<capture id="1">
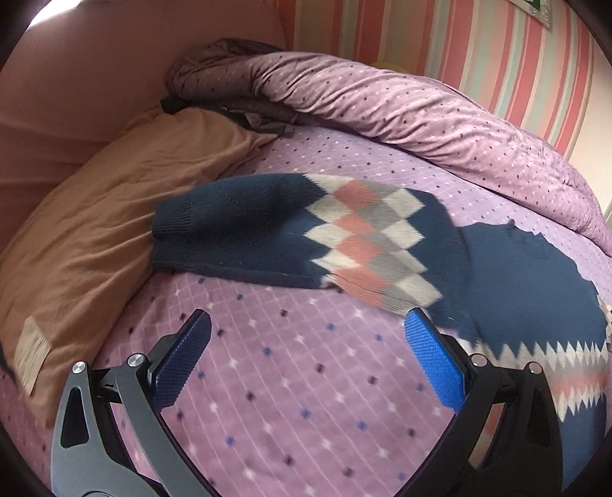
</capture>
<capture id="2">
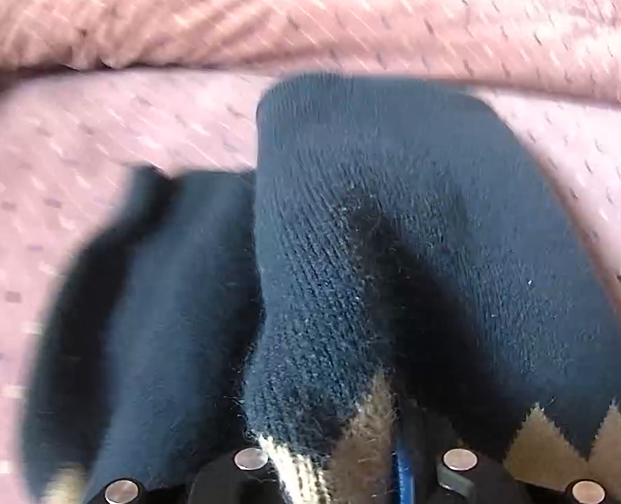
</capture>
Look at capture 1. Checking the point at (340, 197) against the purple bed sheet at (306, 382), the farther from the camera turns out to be the point at (340, 197).
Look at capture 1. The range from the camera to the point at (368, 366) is 8.2 inches.
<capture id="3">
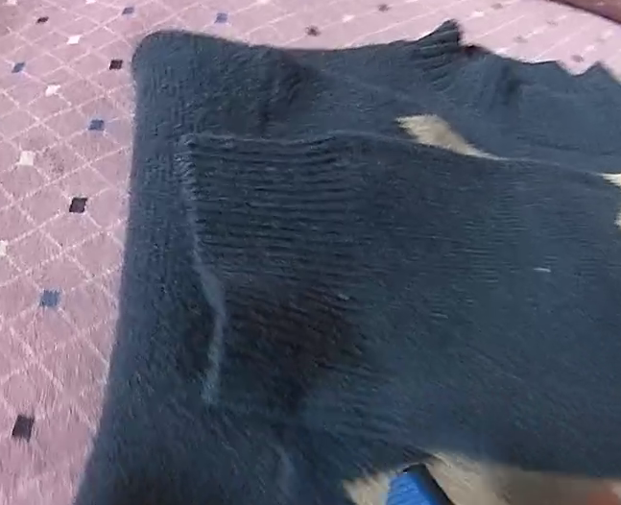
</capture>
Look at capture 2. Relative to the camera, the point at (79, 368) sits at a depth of 6.6 inches.
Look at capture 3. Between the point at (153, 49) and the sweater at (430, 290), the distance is 5.8 inches.
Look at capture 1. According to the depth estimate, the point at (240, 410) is 6.6 inches from the camera.
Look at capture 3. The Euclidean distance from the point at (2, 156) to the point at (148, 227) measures 4.1 inches.
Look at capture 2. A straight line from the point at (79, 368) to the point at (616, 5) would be 39.2 inches long.
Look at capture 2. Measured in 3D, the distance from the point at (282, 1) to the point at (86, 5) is 9.2 inches.
